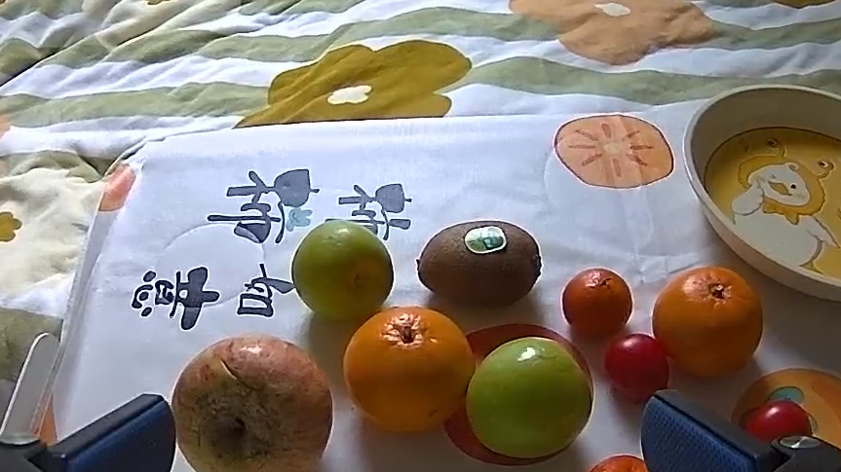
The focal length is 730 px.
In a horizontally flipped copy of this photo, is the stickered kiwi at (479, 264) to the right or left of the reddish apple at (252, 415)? left
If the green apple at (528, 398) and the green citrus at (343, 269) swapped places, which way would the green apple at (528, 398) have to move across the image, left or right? left
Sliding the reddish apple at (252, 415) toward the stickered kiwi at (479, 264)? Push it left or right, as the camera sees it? right
